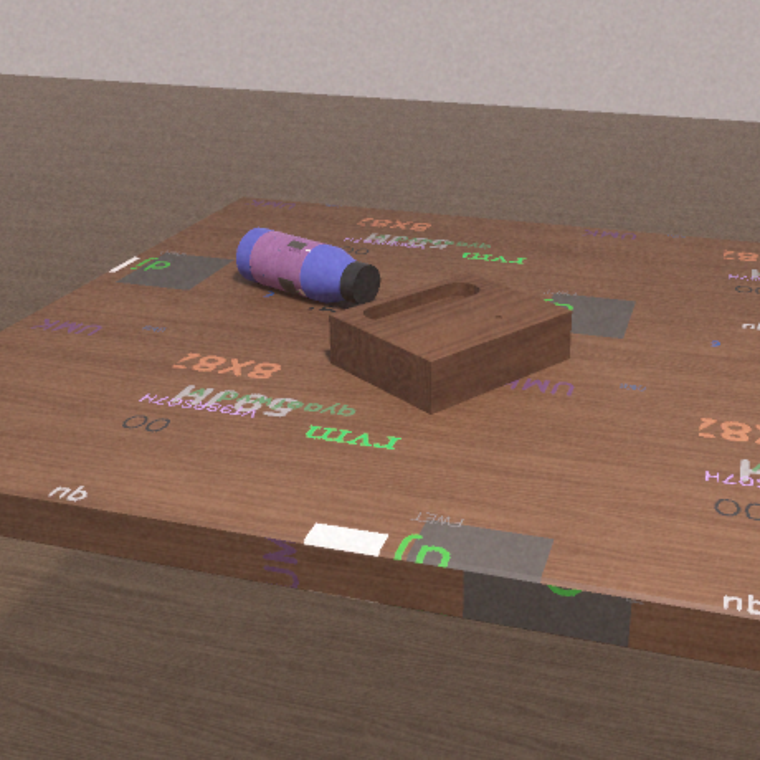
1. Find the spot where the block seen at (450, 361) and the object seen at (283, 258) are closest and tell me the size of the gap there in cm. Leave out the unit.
5.3
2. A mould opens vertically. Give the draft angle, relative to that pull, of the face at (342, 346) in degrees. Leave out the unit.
0
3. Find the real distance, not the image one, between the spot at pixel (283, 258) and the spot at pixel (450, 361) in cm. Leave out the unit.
21.7
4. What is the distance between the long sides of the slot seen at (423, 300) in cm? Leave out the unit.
2.8
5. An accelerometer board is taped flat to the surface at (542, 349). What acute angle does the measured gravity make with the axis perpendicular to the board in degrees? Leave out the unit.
90
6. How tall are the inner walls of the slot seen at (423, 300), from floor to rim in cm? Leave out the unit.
1.0
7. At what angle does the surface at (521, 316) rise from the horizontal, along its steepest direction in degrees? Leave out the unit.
0
